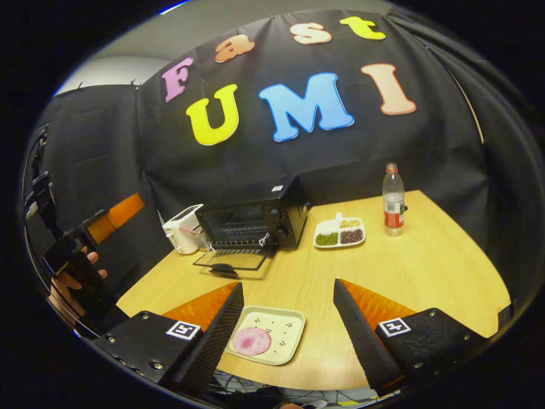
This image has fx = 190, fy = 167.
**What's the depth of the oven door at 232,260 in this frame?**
53.8 cm

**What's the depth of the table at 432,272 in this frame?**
24.9 cm

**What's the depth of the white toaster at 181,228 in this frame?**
65.3 cm

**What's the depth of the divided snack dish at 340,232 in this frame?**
52.8 cm

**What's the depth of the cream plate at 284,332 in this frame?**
25.4 cm

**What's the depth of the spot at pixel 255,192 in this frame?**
61.3 cm

